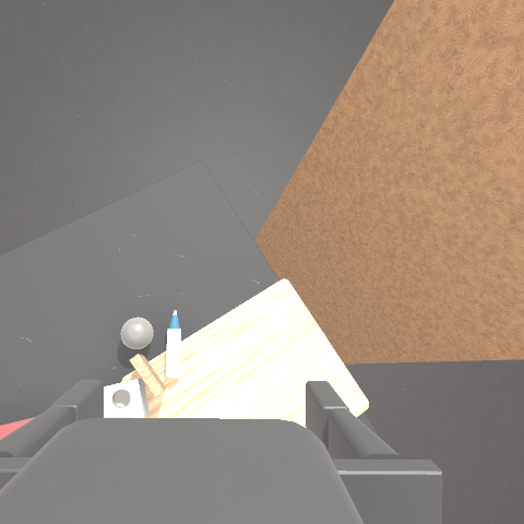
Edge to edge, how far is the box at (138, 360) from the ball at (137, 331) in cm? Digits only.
0.9
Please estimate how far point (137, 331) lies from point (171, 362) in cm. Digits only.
6.0
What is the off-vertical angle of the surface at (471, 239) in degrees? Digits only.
0
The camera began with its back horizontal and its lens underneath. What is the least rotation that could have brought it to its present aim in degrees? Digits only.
20
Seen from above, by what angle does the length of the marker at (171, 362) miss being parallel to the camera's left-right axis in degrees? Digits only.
89
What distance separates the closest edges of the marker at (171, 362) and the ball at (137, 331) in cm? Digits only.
1.8
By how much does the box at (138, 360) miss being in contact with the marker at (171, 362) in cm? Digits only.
0.7
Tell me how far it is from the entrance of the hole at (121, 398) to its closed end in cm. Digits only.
1.8
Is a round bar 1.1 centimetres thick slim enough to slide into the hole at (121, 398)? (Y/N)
Y.
